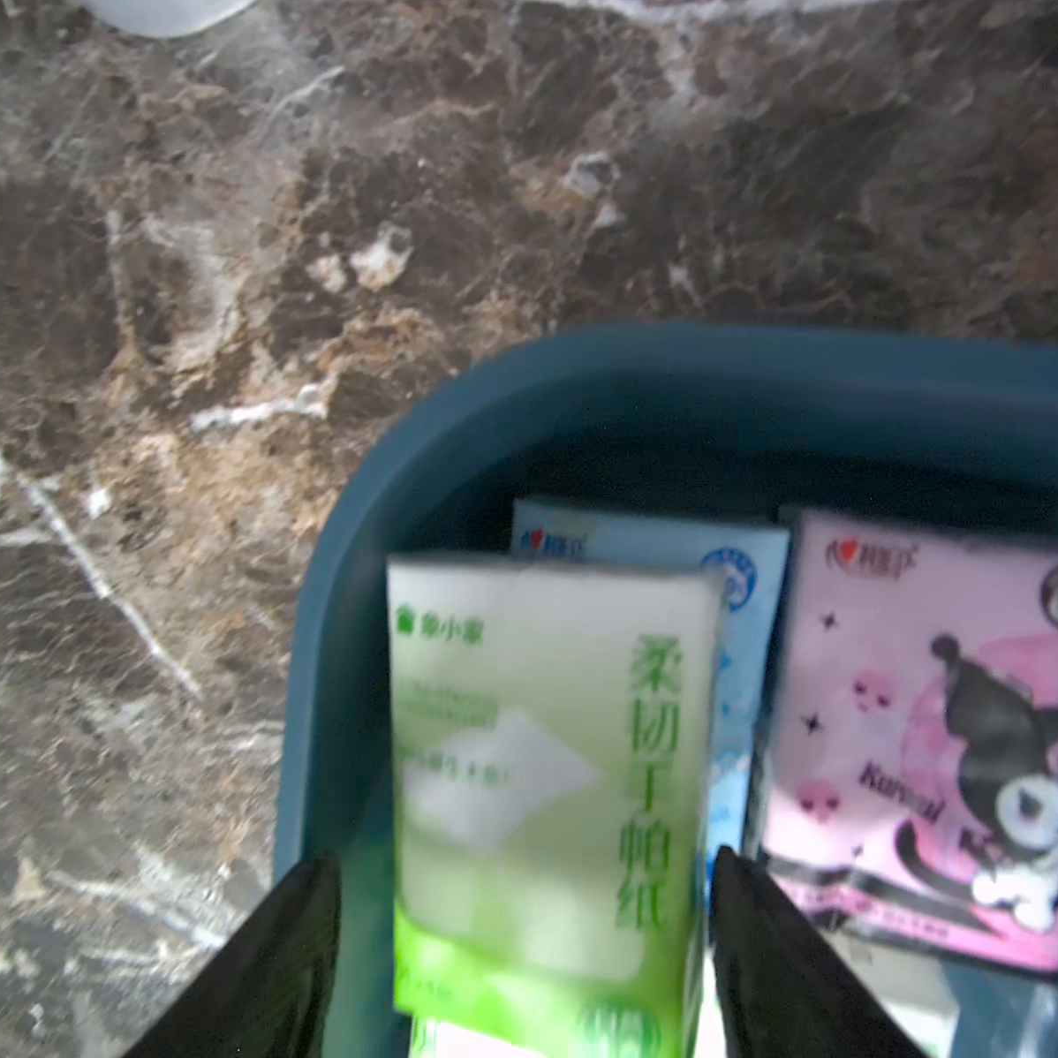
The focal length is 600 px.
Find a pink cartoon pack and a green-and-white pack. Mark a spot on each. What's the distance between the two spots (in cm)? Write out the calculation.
Pink cartoon pack: at (952, 644), depth ≈ 9.3 cm
Green-and-white pack: at (552, 666), depth ≈ 8.7 cm
Gap in the image plane ≈ 6.3 cm
Depth gap = 9.3 − 8.7 = 0.6 cm
Total distance = √(gap in the image plane² + depth gap²) = √(6.3² + 0.6²) = 6.3 cm
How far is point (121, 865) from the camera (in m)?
0.190
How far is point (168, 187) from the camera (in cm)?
16.4
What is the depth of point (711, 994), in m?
0.114
